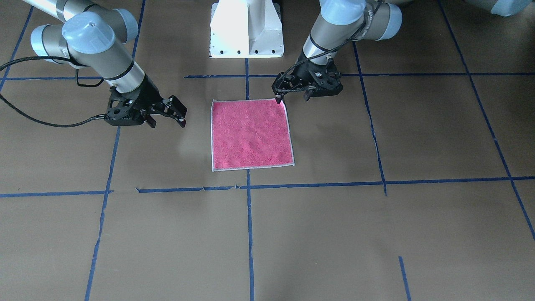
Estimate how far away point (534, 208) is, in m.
0.845
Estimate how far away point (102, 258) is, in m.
0.742
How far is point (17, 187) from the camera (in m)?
0.808
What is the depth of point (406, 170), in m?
0.879
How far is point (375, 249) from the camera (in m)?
0.775
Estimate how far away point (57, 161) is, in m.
0.844
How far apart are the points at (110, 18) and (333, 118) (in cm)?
66.7
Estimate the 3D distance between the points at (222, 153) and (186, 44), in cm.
45.3
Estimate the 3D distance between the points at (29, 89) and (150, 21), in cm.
45.8
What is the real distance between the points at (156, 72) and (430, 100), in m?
0.944
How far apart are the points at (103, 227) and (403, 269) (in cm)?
80.4
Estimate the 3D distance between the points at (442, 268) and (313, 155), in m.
0.454
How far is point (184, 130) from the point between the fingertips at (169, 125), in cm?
11.4
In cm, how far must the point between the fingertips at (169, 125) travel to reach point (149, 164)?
14.7
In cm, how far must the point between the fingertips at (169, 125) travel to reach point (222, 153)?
17.6
